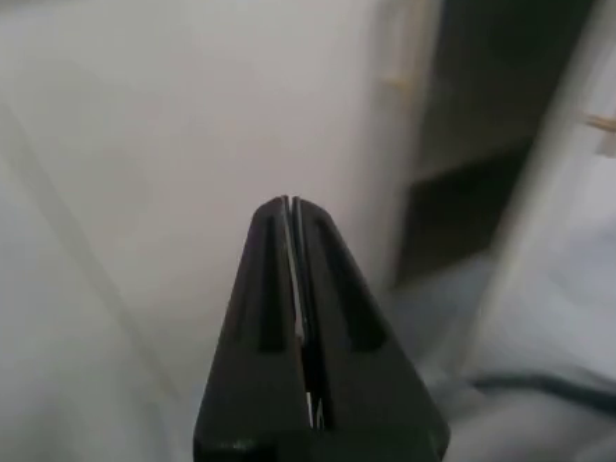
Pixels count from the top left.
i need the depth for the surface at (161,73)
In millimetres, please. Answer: I'd say 399 millimetres.
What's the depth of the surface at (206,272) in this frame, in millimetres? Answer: Maybe 617 millimetres.
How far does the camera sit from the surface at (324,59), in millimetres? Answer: Looks like 465 millimetres.
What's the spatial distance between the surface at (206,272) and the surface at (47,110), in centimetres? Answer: They're about 30.3 centimetres apart.
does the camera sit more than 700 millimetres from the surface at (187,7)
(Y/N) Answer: N.
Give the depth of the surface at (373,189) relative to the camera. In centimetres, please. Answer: Around 65.3 centimetres.
